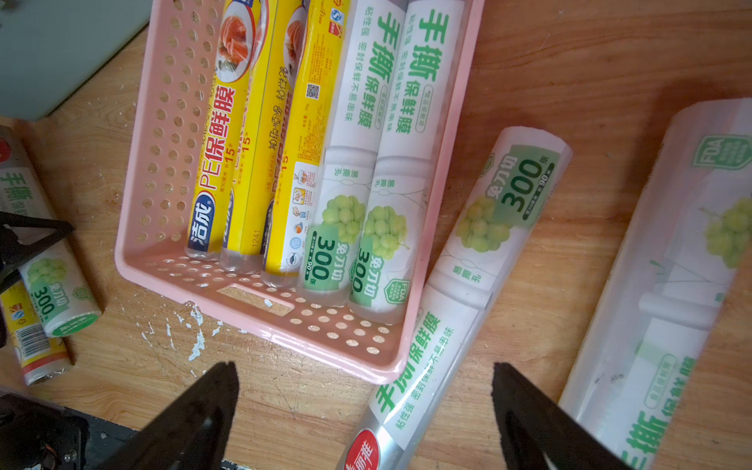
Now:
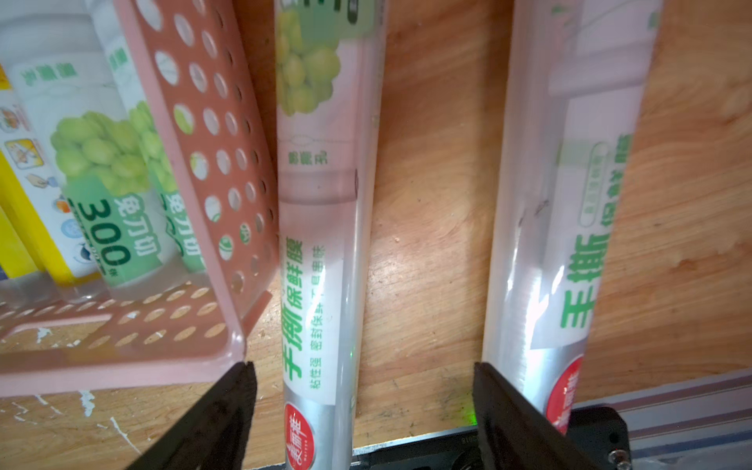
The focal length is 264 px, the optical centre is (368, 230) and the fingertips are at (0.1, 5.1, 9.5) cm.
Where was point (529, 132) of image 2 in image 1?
[617, 322]
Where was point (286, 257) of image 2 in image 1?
[421, 324]
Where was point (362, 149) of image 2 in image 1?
[498, 283]
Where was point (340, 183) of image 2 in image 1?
[480, 297]
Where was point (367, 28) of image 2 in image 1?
[530, 223]
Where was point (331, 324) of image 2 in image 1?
[433, 385]
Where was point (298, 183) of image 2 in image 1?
[455, 285]
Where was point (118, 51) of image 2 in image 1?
[390, 180]
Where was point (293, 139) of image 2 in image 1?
[463, 260]
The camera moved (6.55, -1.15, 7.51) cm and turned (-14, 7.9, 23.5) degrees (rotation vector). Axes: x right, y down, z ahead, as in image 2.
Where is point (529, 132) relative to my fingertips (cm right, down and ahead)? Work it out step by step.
Match in image 1: (617, 322)
Lens distortion: small, but non-square pixels can throw off triangulation
Depth by eye ~ 11.1 cm
Right of the camera ~ 6.8 cm
Down from the camera ~ -3.9 cm
Offset = (right, down, depth) - fingertips = (6.8, -3.9, 11.1) - (0.1, 5.1, 9.5) = (6.7, -9.0, 1.6) cm
Is that point where the fingertips would close? no
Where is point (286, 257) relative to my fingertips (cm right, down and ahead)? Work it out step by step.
Match in image 1: (421, 324)
Lens distortion: small
Corrected for the turn = (421, 324) rotated by (14, -7.9, -23.5) degrees = (401, 237)
Shift in x = 401 - 286 = 115 px
Pixels from centre = 401 - 368 = 33 px
Depth = (focal length * move right - pixels from centre * move ahead) / shift = (264 * 6.55 - 33 * 7.51) / 115 = (1729.2 - 247.83) / 115 = 1481.37 / 115 = 12.9 cm
Right of the camera = (x - centre x) * depth / focal length = (286 - 368) * 12.9 / 264 = -4.0 cm
Down from the camera = (y - centre y) * depth / focal length = (257 - 230) * 12.9 / 264 = 1.3 cm
Offset = (right, down, depth) - fingertips = (-4.0, 1.3, 12.9) - (0.1, 5.1, 9.5) = (-4.1, -3.8, 3.4) cm
Is that point where the fingertips would close? no
